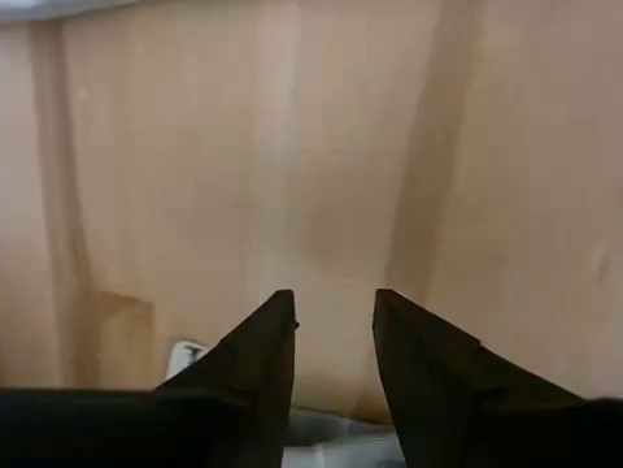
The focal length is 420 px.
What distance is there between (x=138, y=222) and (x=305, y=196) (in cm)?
5.7

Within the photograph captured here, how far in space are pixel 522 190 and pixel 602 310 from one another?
3.8cm

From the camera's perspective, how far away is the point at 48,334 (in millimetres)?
156

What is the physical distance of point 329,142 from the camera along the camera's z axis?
11.5 centimetres

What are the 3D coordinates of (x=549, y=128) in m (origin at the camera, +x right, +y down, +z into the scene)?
(0.057, -0.026, 0.105)

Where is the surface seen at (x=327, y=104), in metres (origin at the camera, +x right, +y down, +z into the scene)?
(0.004, -0.034, 0.113)

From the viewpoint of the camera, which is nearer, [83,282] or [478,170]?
[478,170]

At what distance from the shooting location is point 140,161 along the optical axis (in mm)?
128

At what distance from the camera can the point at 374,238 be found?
12.0cm

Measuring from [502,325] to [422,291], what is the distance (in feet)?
0.077

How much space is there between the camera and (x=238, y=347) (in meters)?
0.071

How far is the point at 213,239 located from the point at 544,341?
0.099 meters

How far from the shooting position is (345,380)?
5.29 inches

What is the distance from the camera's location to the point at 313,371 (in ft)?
0.446

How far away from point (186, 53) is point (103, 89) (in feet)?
0.099

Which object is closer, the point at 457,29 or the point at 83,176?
the point at 457,29

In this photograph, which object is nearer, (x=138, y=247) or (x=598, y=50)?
(x=598, y=50)

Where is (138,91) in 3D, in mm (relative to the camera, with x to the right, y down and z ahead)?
(-52, -43, 122)

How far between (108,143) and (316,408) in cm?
11.0

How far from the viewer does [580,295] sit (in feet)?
0.373

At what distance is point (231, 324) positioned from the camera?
138 millimetres
